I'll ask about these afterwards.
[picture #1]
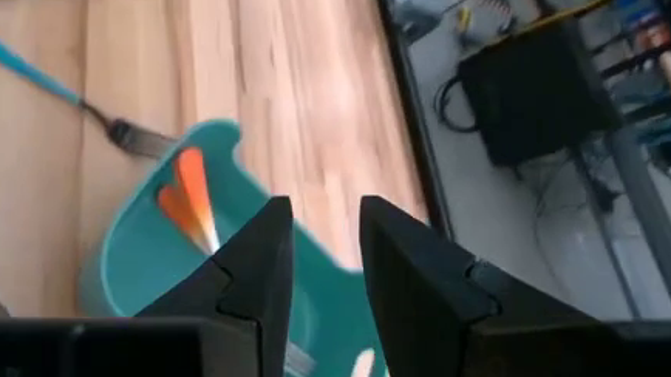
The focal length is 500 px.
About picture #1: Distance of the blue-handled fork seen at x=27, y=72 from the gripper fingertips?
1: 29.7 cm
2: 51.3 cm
1
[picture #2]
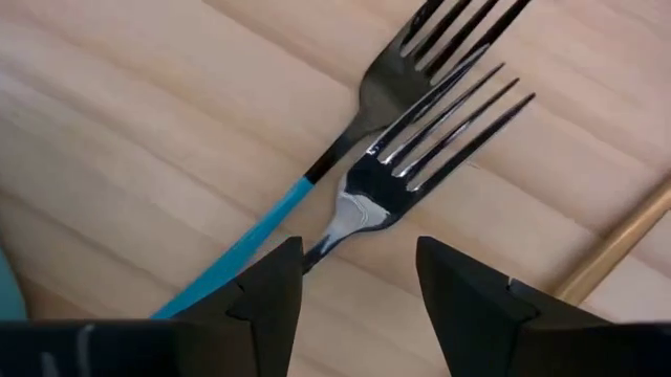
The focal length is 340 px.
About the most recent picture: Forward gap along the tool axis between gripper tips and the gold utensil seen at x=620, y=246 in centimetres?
0.7 cm
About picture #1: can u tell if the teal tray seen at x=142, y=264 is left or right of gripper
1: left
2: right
1
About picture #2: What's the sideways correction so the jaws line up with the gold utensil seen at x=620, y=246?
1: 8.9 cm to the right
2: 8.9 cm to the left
1
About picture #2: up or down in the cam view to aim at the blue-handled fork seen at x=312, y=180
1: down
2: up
2
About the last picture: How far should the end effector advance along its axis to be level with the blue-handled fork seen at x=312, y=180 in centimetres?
1.5 cm
